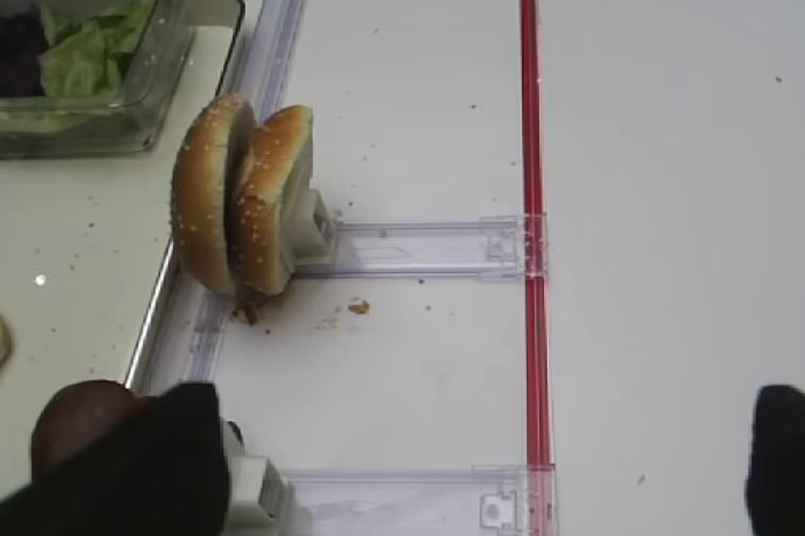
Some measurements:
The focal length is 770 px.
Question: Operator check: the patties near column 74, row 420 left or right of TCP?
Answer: left

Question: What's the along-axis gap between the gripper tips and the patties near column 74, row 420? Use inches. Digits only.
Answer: 6

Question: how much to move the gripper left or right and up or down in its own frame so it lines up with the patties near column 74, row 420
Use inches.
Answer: 6 to the left, 4 down

